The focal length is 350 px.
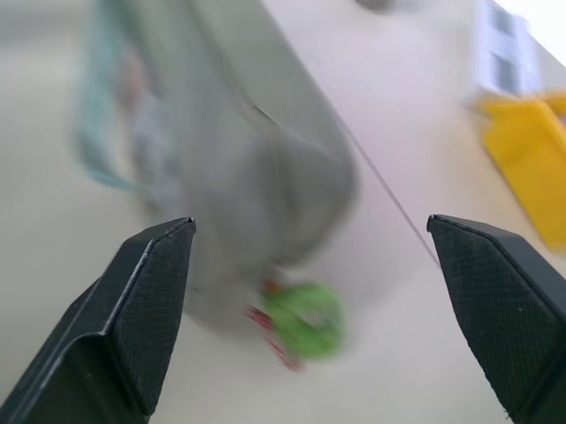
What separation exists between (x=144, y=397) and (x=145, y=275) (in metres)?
0.023

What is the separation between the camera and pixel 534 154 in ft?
1.102

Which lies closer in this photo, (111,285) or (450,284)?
(111,285)

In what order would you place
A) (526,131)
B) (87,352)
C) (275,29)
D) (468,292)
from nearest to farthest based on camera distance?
(87,352), (468,292), (275,29), (526,131)

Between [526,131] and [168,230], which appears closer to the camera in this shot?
[168,230]

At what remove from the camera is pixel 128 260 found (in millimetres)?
70

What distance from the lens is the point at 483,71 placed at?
41.0 cm

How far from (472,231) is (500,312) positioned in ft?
0.064

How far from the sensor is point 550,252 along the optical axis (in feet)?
1.127

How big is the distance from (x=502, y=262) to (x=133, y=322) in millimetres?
72

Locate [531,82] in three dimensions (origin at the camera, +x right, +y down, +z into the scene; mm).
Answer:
(326, -167, 445)

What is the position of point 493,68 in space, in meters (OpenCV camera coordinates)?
(0.259, -0.174, 0.418)

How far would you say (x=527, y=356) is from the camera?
0.204ft

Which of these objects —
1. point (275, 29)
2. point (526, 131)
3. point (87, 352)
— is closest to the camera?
point (87, 352)

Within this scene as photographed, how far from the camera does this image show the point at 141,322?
0.215 feet

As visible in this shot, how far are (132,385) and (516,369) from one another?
0.071 m

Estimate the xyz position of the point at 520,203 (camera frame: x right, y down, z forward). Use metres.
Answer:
(0.255, -0.009, 0.365)

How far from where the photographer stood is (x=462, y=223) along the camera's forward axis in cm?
8.8

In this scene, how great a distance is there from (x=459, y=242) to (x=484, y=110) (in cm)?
41.7

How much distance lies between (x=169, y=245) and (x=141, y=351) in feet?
0.081

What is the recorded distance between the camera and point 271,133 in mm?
148

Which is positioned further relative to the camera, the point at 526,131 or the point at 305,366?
the point at 526,131

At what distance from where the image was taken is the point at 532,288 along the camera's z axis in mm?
62
